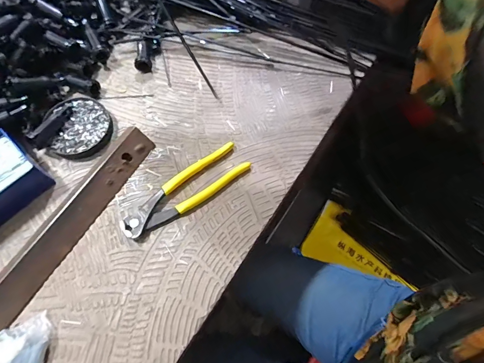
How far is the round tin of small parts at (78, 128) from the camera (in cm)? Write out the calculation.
Opposite edges: (44, 119), (112, 119)
True size parallel to the image plane ≈ 9.1 cm
Apparent size = 112 − 44 = 68 px
Focal length ≈ 320 px
Depth = focal length × true size ÷ apparent size = 320 × 9.1 ÷ 68 = 42.8 cm
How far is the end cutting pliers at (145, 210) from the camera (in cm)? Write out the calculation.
Opposite edges: (128, 238), (248, 162)
True size parallel to the image plane ≈ 17.4 cm
Apparent size = √((248 − 128)² + (238 − 162)²) = 142 px
Depth = focal length × true size ÷ apparent size = 320 × 17.4 ÷ 142 = 39.2 cm
